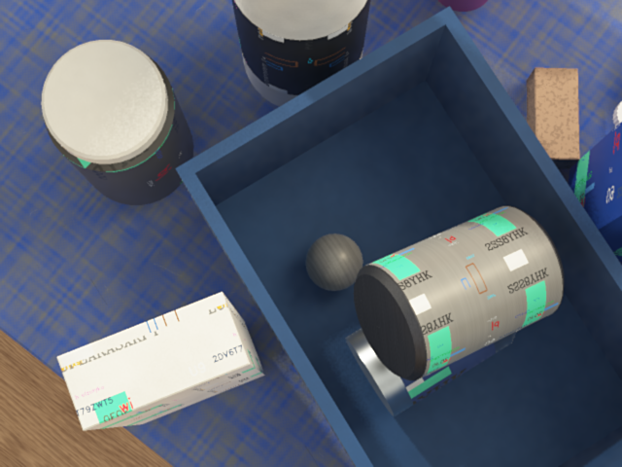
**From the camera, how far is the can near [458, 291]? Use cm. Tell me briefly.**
The can near [458, 291] sits 61.3 cm from the camera.

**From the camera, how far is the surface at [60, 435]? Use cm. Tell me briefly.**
The surface at [60, 435] sits 141.3 cm from the camera.

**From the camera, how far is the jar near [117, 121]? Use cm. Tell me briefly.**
The jar near [117, 121] sits 64.3 cm from the camera.

